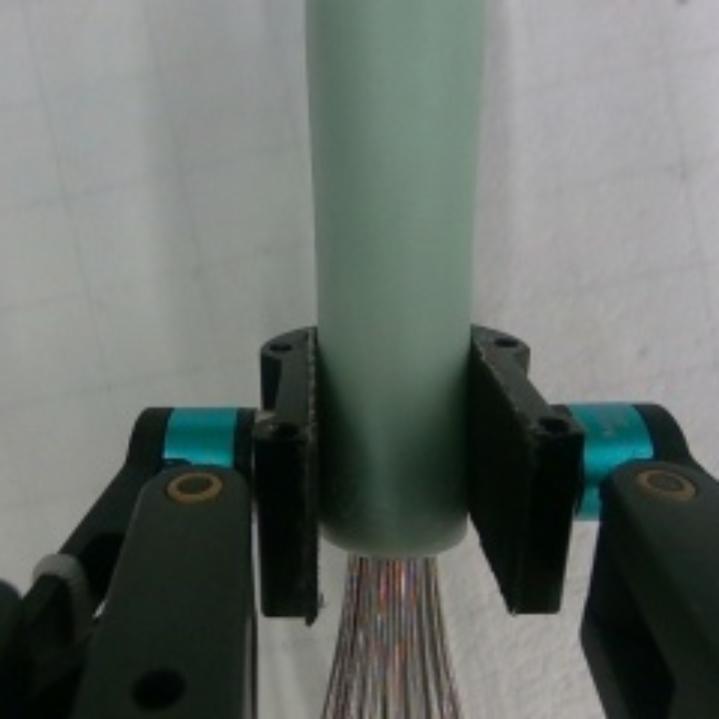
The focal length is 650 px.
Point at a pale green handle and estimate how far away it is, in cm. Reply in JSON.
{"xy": [393, 49], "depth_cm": 7.9}
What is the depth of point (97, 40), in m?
0.126
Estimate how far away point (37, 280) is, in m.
0.130
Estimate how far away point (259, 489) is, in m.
0.071
